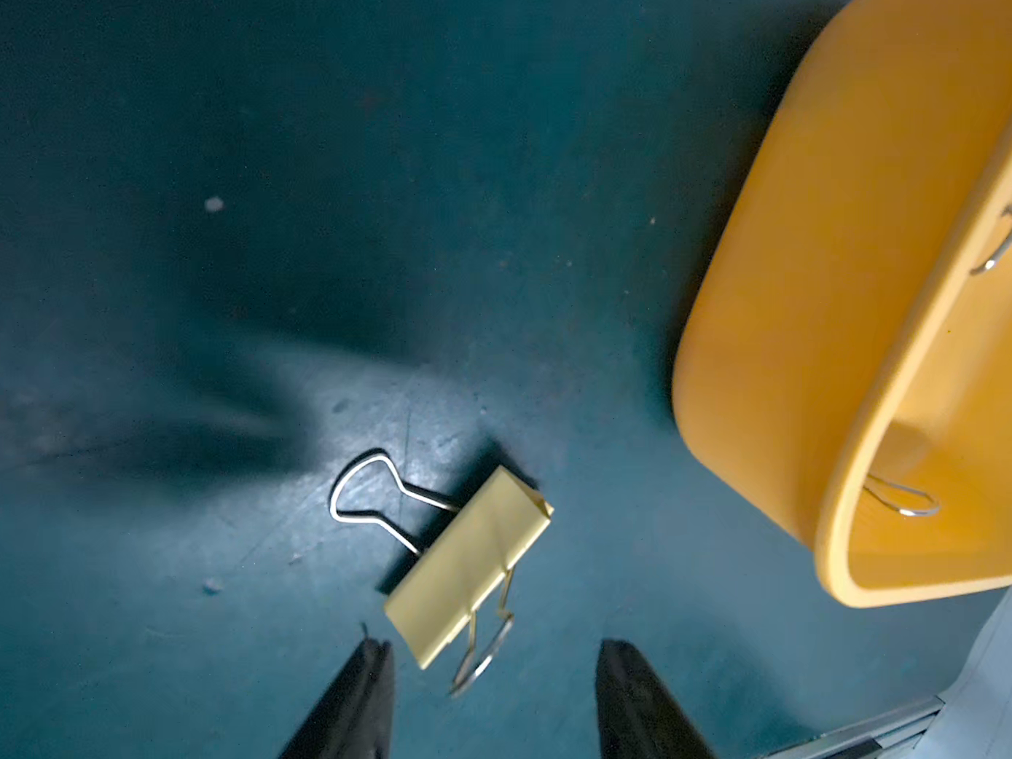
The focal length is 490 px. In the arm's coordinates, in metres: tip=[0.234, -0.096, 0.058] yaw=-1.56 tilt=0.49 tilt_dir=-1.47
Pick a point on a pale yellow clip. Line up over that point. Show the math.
Pale yellow clip: pixel (467, 564)
Going straight down, the gripper lands at: (413, 517)
Gap right in the picture ≈ 0.010 m
Gap up in the picture ≈ -0.010 m
Picture right, in the arm's axes = (cos(yaw), sin(yaw)) = (cos(-1.56), sin(-1.56)) = (0.011, -1.000)
Picture up, in the arm's axes = (-sin(yaw), cos(yaw)) = (1.000, 0.011)
Move = gap right · picture right + gap up · picture up = 0.010 · (0.011, -1.000) + (-0.010) · (1.000, 0.011) = (-0.010, -0.010) m
Target = tip + move = (0.234, -0.096) + (-0.010, -0.010) = (0.224, -0.106) m
Distance to move = √((-0.010)² + (-0.010)²) = 0.014 m
Lined up before moving (within 0.02 m)? 0.014 < 0.02, so yes
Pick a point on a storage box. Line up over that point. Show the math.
Storage box: pixel (781, 287)
Going straight down, the gripper lands at: (413, 517)
Gap right in the picture ≈ 0.085 m
Gap up in the picture ≈ 0.058 m
Picture right, in the arm's axes = (cos(yaw), sin(yaw)) = (cos(-1.56), sin(-1.56)) = (0.011, -1.000)
Picture up, in the arm's axes = (-sin(yaw), cos(yaw)) = (1.000, 0.011)
Move = gap right · picture right + gap up · picture up = 0.085 · (0.011, -1.000) + 0.058 · (1.000, 0.011) = (0.059, -0.084) m
Target = tip + move = (0.234, -0.096) + (0.059, -0.084) = (0.293, -0.180) m
Distance to move = √(0.059² + (-0.084)²) = 0.103 m
Lined up before moving (within 0.02 m)? 0.103 ≥ 0.02, so no
